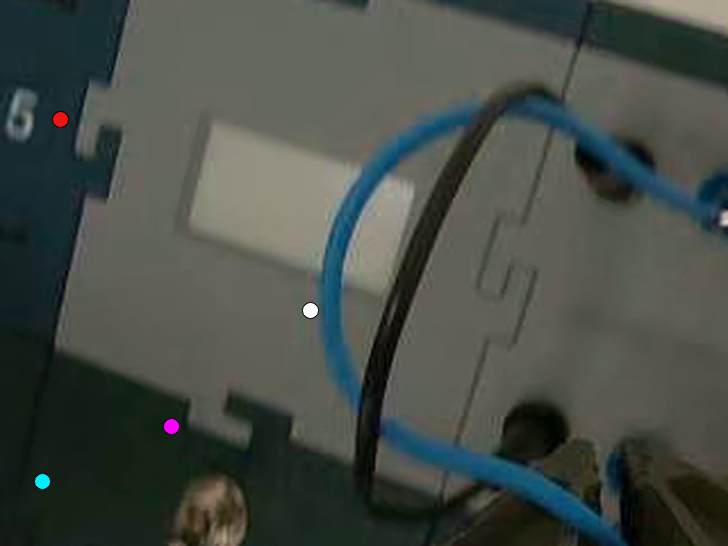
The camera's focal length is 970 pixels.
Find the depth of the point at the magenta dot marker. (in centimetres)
approximately 23.3 centimetres
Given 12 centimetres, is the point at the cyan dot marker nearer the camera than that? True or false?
false
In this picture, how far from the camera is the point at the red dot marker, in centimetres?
approximately 23.7 centimetres
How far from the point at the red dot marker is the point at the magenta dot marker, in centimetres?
approximately 7.4 centimetres
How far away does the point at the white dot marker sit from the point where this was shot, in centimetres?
approximately 21.7 centimetres
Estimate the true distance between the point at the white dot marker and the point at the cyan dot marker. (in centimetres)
approximately 8.2 centimetres
